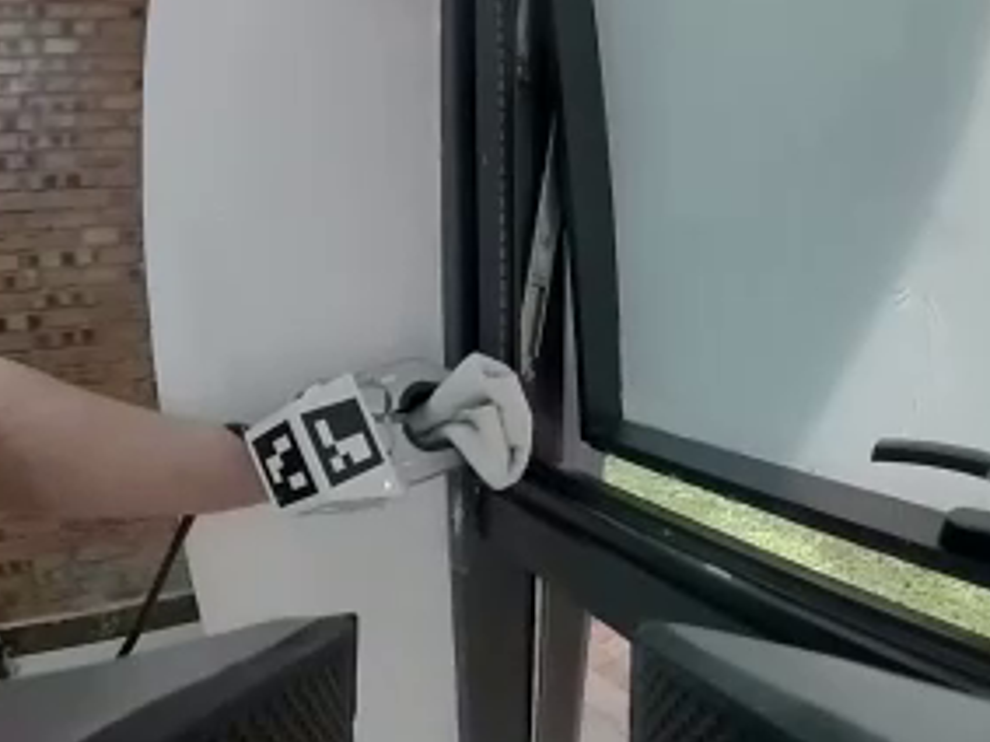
Point to the cloth, then give the depth in centimeters. Don't guess: give "None" if it isn't shown. [477, 414], 40 cm
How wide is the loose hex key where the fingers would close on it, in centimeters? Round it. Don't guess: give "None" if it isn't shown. None
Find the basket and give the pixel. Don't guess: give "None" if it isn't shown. None
